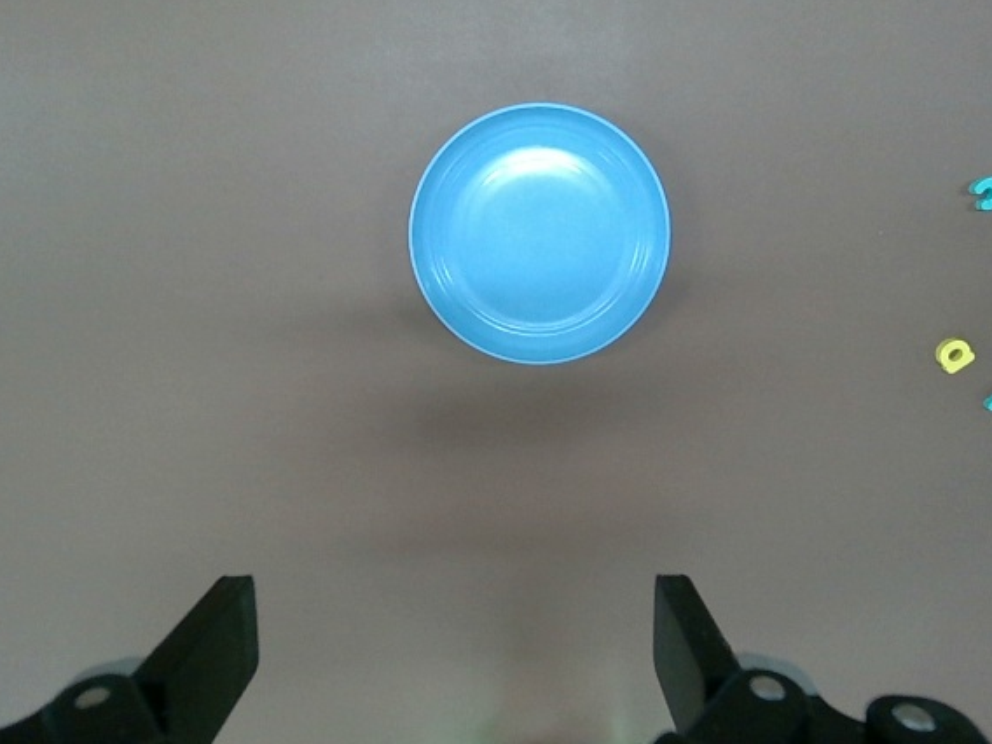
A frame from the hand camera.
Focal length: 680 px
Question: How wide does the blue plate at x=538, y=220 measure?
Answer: 0.196 meters

